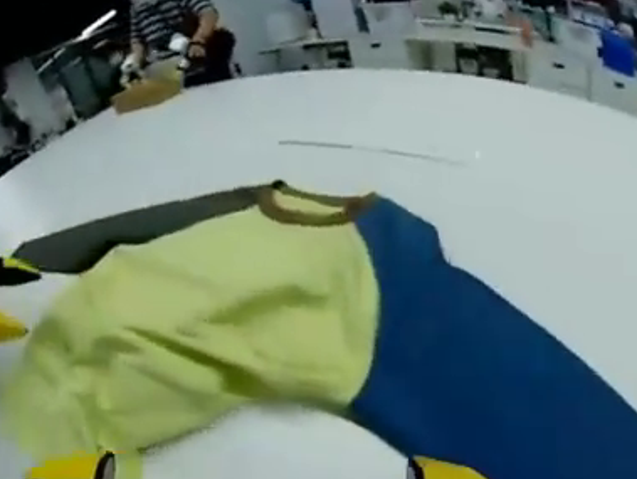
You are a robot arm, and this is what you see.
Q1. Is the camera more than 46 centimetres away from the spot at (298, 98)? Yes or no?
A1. yes

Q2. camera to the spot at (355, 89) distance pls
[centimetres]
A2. Around 78.7 centimetres.

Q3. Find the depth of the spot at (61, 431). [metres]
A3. It's roughly 0.182 metres from the lens.

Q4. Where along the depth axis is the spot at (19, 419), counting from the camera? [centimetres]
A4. 18.9 centimetres or so.

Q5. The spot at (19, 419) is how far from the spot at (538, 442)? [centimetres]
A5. 38.1 centimetres or so.

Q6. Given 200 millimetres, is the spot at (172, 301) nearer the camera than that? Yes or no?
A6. no

